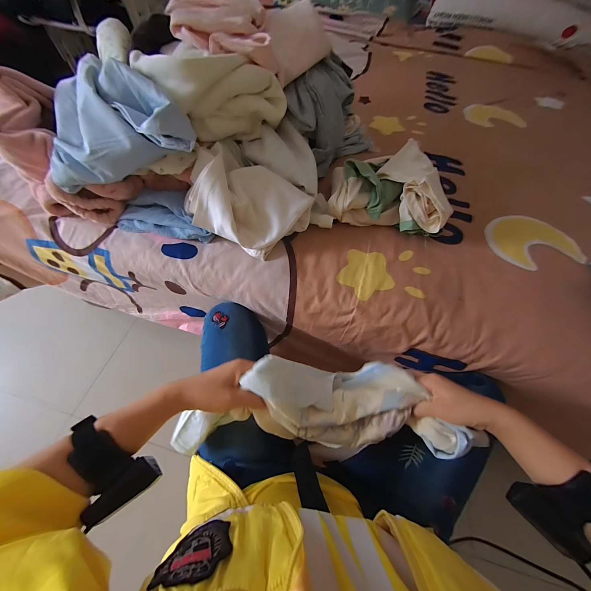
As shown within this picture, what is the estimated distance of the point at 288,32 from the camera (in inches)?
18.55

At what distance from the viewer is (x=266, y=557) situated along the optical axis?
0.18 m

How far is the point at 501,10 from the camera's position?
0.98m

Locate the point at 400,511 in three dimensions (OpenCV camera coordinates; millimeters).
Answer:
(178, 366, 423)

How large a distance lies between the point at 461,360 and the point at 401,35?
53.98 inches

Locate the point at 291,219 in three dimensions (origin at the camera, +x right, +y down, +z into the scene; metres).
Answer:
(-0.008, -0.142, 0.465)

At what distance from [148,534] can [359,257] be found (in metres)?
1.00

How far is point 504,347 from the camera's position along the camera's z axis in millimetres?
442

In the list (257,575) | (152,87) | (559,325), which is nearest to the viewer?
(257,575)

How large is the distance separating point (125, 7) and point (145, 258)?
146.0 cm

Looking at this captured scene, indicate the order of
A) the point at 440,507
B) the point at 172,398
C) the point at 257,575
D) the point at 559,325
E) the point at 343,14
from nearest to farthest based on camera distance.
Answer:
the point at 257,575
the point at 172,398
the point at 440,507
the point at 559,325
the point at 343,14

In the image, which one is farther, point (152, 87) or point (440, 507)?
point (440, 507)

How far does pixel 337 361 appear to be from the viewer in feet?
2.11

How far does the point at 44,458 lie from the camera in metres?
0.25

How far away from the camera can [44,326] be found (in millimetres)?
909

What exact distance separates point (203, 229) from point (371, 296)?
0.34m

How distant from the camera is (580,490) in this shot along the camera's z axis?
27.6cm

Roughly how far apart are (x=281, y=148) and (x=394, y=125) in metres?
0.48

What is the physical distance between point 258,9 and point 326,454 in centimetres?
83.7

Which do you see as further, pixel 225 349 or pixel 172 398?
pixel 225 349

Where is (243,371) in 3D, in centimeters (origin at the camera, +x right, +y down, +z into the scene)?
(-7.1, 10.4, 34.0)

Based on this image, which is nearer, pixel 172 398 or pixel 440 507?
pixel 172 398

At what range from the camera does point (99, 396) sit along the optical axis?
0.78 m
